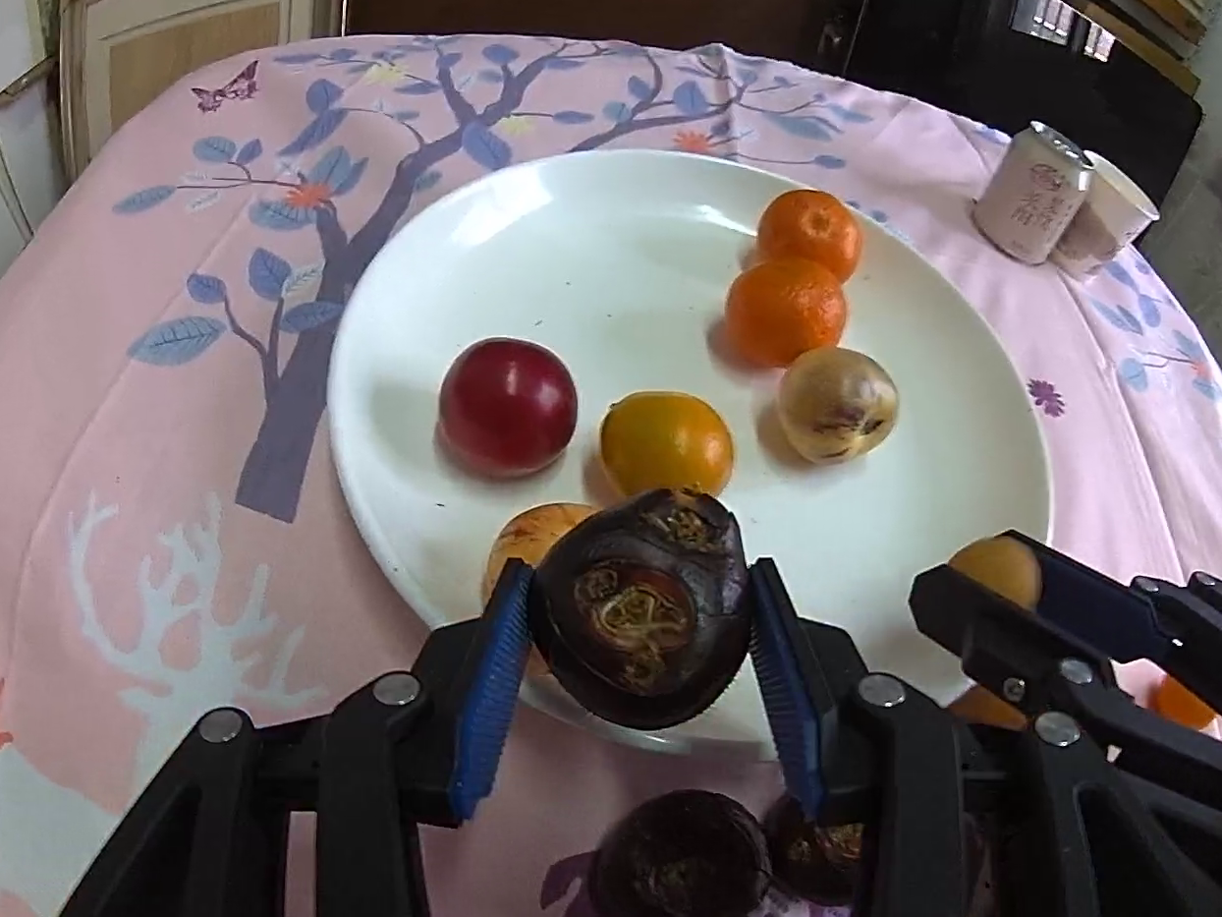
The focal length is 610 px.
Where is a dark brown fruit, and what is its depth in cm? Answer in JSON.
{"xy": [639, 620], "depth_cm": 10.3}
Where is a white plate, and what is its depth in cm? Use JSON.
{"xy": [607, 260], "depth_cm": 25.0}
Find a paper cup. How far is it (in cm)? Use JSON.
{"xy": [1115, 212], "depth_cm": 30.5}
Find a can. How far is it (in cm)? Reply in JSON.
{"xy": [1032, 199], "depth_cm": 31.8}
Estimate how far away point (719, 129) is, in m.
0.356
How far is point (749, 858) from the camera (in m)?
0.117
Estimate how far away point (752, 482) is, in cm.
20.0
